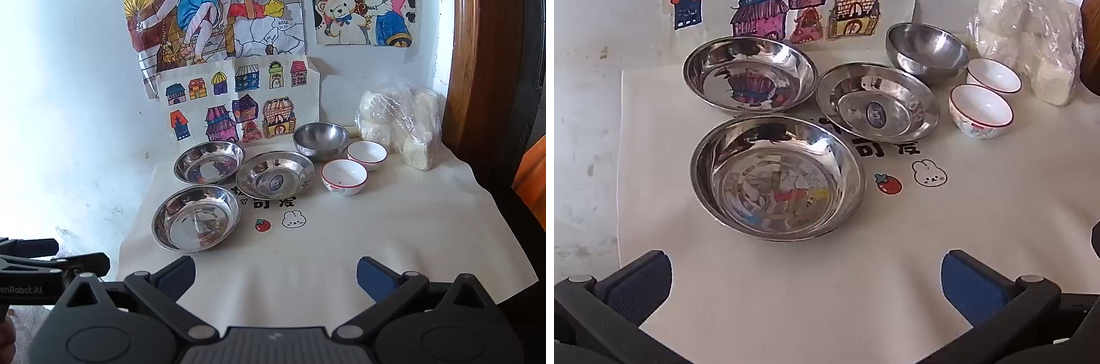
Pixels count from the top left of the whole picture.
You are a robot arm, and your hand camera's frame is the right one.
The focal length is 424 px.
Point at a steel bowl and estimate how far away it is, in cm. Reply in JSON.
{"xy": [925, 49], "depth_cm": 58.7}
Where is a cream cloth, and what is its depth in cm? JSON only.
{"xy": [999, 215], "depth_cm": 41.4}
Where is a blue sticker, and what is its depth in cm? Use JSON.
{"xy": [877, 118], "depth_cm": 51.0}
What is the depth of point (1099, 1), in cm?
58.3
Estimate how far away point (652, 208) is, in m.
0.374
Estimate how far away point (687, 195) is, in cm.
39.1
